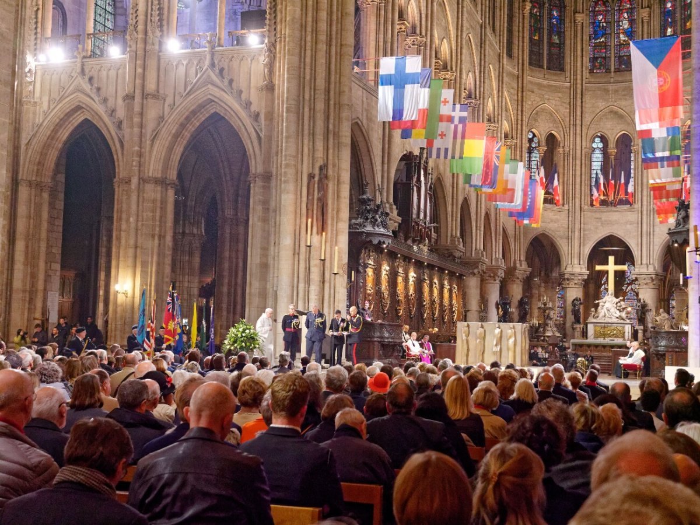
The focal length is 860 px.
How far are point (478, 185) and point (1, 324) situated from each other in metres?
15.2

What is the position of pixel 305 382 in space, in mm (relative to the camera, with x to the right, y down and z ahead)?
(-241, 646, 4660)

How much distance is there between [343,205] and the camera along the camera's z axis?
23344 millimetres

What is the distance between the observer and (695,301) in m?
16.8

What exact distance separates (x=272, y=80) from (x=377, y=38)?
4843 millimetres

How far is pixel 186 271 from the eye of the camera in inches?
1282

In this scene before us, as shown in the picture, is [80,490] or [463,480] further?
[80,490]

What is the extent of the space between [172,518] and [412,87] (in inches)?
781

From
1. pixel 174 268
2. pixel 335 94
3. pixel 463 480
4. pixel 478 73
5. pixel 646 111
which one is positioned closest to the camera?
pixel 463 480

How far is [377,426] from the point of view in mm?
5926

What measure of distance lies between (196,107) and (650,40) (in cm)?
1270

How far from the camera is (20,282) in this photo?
82.4ft

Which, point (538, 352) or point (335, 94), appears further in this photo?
point (538, 352)

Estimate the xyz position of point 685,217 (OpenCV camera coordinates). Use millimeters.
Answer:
(8697, -1156, 22391)

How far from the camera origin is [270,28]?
24234 millimetres

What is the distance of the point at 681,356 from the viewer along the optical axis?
23609mm

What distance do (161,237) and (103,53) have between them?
339 inches

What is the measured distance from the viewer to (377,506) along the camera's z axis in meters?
4.59

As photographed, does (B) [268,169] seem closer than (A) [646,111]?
No

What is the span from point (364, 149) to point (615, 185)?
2298 centimetres

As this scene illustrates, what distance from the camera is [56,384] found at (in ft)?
25.3

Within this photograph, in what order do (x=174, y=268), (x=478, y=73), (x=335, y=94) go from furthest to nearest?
(x=478, y=73) > (x=174, y=268) > (x=335, y=94)

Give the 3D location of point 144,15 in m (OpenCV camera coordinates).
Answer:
(-6.10, -7.33, 25.66)
